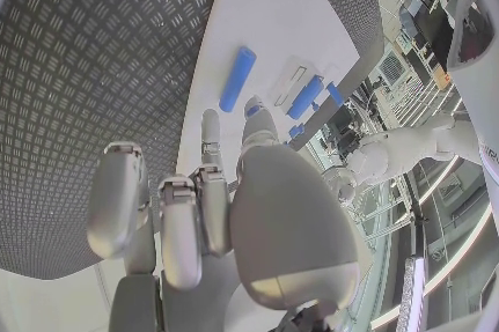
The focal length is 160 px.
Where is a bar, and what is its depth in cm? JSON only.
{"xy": [237, 76], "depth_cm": 12.0}
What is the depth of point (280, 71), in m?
0.17
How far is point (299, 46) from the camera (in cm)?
15.3
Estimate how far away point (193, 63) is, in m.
0.11
